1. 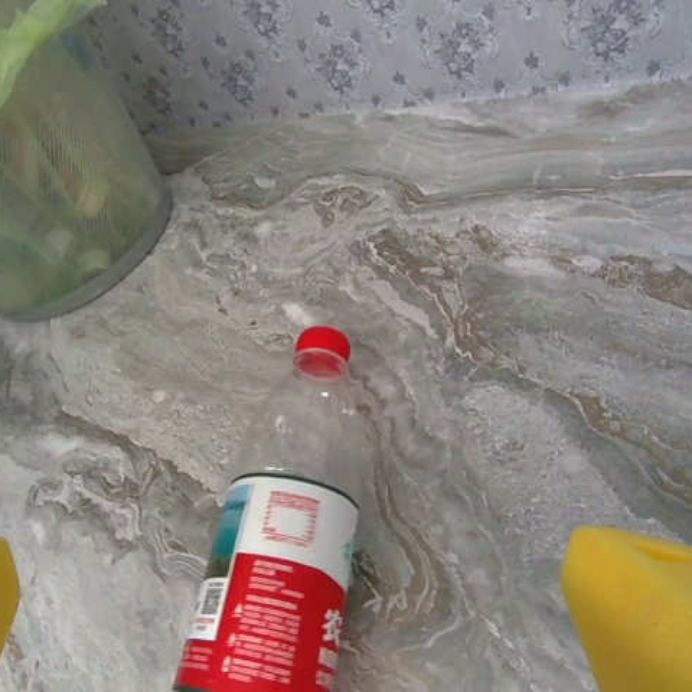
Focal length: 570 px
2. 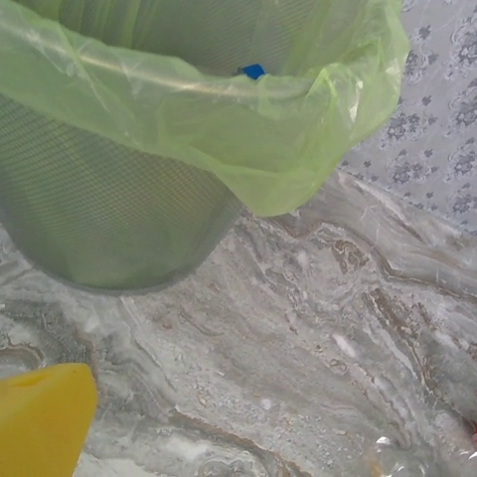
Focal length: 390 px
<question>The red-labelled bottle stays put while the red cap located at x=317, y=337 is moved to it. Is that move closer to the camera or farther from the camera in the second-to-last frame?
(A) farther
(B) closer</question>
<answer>B</answer>
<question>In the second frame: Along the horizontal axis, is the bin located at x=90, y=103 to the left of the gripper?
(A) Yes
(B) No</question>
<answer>A</answer>
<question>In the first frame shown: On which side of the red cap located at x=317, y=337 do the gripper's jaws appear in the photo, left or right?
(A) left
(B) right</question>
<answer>A</answer>
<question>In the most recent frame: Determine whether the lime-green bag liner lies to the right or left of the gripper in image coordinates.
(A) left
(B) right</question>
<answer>A</answer>
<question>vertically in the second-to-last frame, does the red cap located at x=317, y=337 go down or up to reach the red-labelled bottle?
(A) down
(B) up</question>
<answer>A</answer>
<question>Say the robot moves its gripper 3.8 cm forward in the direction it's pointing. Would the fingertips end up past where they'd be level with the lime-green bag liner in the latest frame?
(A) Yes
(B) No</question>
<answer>B</answer>
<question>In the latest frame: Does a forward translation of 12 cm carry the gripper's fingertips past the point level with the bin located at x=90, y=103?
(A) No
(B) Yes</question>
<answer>B</answer>
